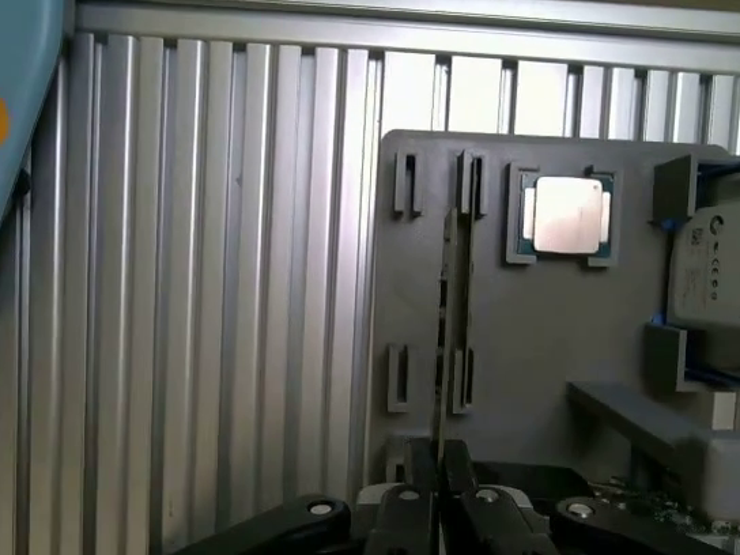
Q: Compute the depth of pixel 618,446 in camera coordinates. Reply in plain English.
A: The estimated depth of pixel 618,446 from the camera is 31.2 cm.
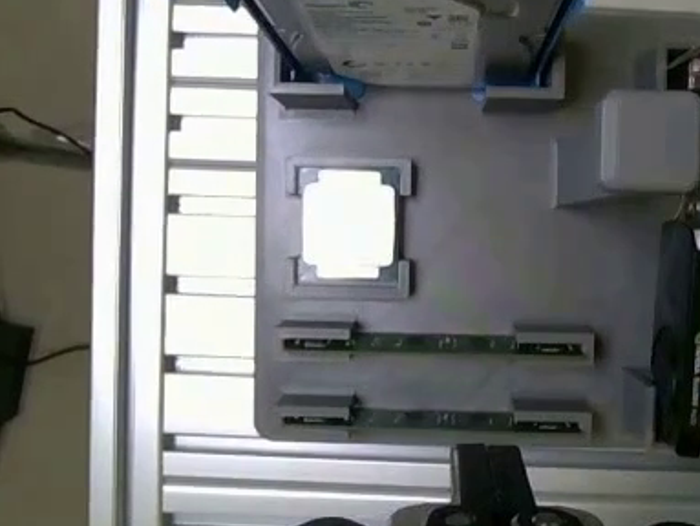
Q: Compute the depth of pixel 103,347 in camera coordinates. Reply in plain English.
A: The estimated depth of pixel 103,347 from the camera is 37.2 cm.
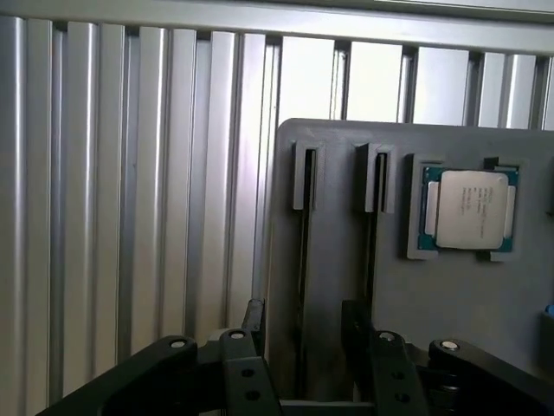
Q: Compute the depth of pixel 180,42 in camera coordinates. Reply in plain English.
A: The estimated depth of pixel 180,42 from the camera is 19.2 cm.
